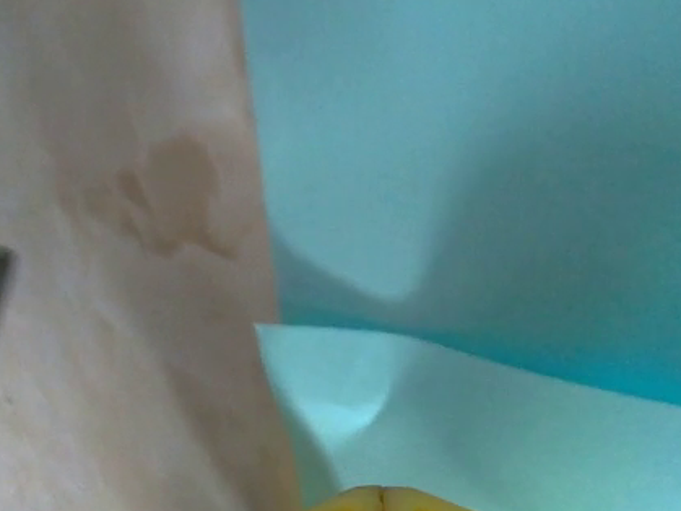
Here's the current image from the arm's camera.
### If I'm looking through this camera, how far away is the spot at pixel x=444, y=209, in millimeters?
The camera is 100 mm from the spot at pixel x=444, y=209.

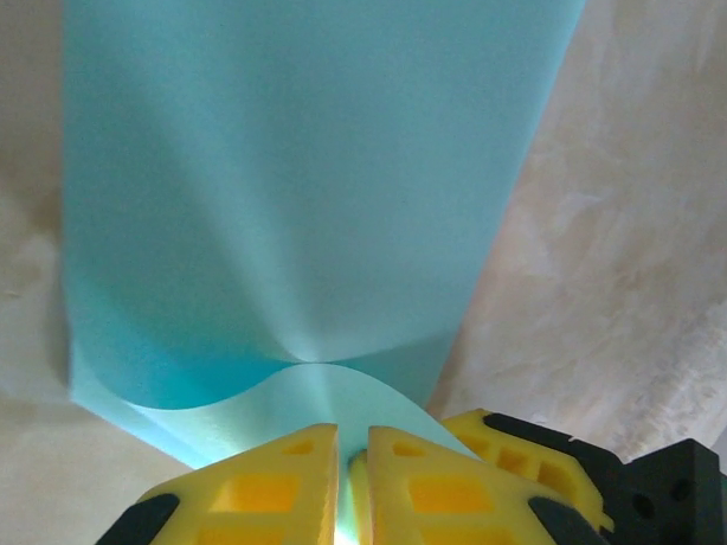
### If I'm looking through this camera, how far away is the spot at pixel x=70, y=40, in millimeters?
The camera is 60 mm from the spot at pixel x=70, y=40.

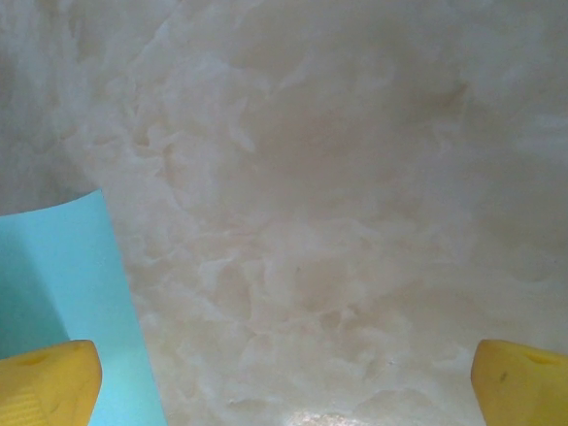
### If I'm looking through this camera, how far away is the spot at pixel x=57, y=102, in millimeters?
The camera is 251 mm from the spot at pixel x=57, y=102.

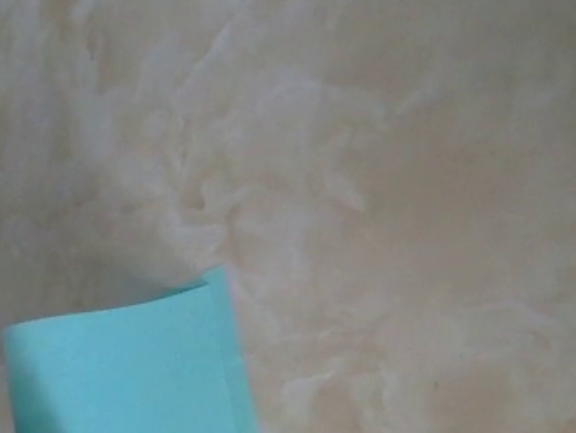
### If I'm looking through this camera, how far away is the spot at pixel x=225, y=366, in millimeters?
The camera is 230 mm from the spot at pixel x=225, y=366.

